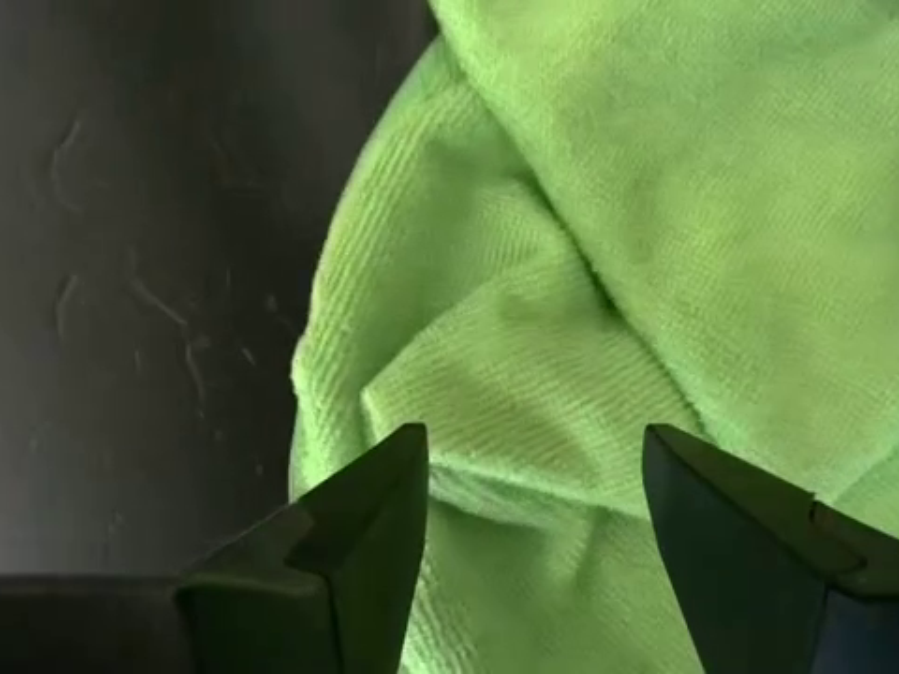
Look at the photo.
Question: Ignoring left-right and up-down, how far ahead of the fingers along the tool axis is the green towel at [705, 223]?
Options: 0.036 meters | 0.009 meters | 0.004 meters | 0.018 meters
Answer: 0.036 meters

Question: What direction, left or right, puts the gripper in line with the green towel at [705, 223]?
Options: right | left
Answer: right

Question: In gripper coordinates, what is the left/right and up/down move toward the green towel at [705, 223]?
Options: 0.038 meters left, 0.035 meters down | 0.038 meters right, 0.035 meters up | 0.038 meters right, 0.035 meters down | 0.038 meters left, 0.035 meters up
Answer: 0.038 meters right, 0.035 meters up

